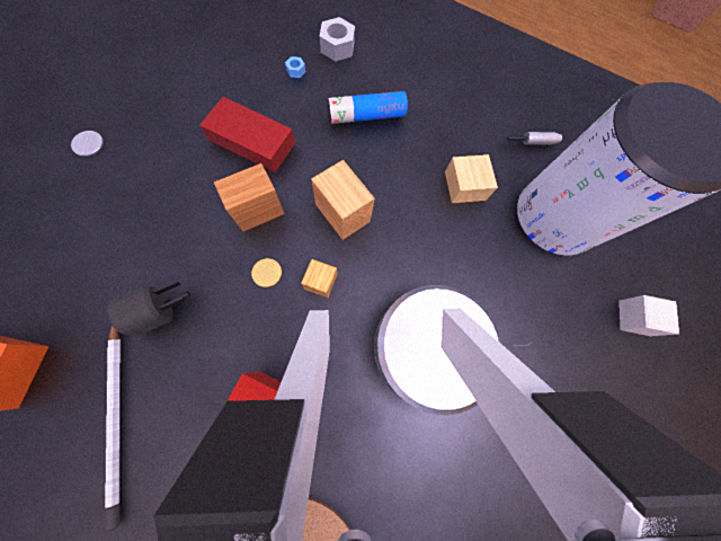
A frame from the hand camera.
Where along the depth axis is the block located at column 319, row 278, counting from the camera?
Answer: 22.8cm
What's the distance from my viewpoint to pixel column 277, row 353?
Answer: 23.1cm
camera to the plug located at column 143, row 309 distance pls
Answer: 20.5cm
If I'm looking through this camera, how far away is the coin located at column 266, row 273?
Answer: 24.5cm
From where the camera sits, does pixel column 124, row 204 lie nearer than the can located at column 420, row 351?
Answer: no
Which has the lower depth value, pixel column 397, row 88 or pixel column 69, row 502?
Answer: pixel column 69, row 502
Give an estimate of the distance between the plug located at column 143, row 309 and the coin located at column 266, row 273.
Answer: 8.3cm
